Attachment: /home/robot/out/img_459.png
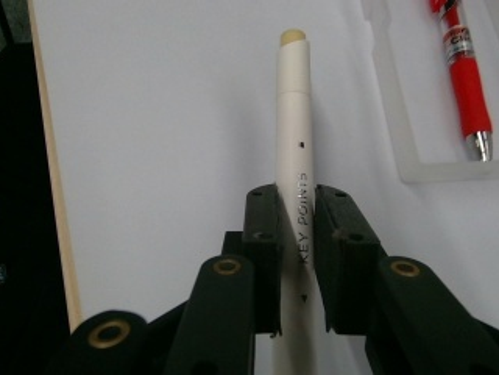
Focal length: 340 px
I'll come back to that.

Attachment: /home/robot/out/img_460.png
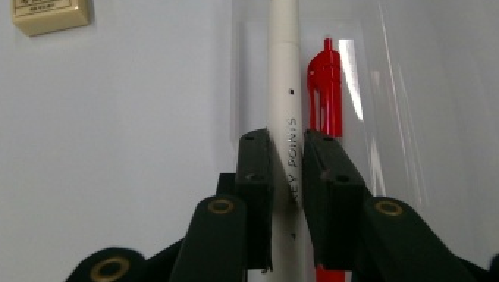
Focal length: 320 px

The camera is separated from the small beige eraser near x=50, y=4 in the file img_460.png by 15.8 cm.
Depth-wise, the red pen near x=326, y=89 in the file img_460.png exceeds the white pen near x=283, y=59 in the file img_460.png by 4.9 cm.
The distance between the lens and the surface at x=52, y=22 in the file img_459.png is 18.4 cm.
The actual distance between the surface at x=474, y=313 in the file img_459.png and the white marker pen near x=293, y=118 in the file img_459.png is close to 10.6 cm.
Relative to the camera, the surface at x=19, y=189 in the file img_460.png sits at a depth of 14.5 cm.
